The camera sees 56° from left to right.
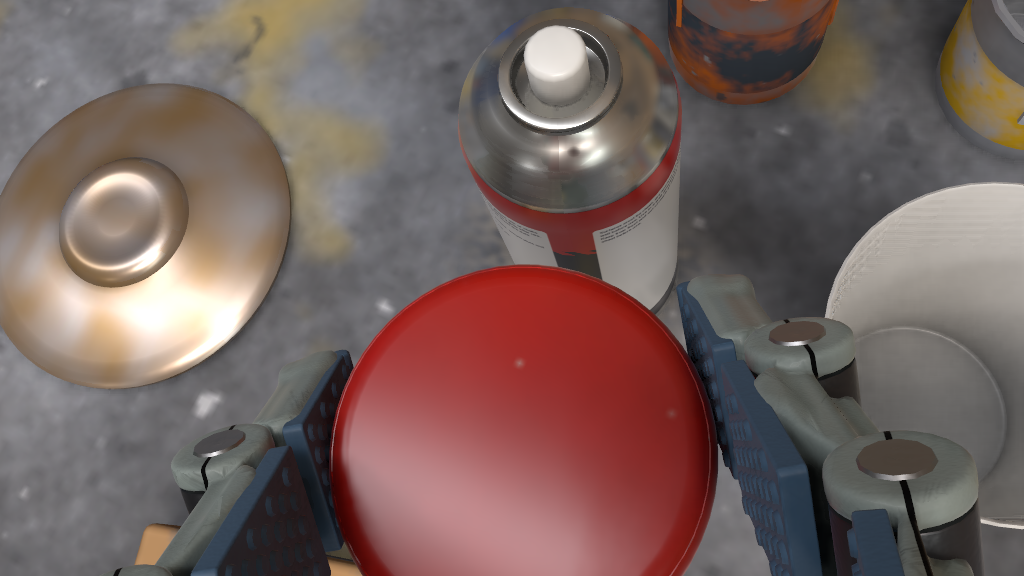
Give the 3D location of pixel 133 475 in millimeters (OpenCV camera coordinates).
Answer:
(-163, 81, 416)

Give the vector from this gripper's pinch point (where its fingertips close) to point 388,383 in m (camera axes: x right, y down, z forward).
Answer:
(-0.022, -0.007, -0.009)

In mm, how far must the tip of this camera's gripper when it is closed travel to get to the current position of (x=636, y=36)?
135

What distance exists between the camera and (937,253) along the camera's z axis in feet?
1.05

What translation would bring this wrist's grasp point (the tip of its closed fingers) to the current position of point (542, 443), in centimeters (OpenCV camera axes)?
(0.3, 0.2, -1.6)

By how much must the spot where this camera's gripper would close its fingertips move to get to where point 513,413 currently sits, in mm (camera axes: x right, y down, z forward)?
(-1, -3, -14)

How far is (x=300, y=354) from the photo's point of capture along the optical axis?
421 mm

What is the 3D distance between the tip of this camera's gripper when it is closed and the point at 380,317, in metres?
0.26

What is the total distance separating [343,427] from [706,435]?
5.9cm

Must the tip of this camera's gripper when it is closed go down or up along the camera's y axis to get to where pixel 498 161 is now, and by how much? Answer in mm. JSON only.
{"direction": "up", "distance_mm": 57}

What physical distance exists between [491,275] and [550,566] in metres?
0.05

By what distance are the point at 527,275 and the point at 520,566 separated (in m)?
0.05

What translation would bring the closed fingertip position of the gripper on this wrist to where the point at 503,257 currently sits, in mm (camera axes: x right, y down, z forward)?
(-5, -36, 250)

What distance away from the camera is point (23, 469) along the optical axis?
425 millimetres

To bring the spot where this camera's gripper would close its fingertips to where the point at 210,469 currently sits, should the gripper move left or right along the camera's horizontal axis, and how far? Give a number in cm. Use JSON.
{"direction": "left", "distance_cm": 4.7}

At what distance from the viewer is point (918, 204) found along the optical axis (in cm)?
28.3

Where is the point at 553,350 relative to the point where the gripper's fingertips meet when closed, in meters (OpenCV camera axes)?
(0.005, -0.013, -0.012)

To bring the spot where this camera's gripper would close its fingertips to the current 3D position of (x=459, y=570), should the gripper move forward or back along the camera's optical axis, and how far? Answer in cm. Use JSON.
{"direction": "back", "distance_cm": 1.9}

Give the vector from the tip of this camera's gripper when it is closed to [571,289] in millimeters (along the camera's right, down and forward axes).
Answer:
(8, -23, -9)

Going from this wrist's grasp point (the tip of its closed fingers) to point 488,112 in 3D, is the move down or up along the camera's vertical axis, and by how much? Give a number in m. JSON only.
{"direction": "up", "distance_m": 0.070}
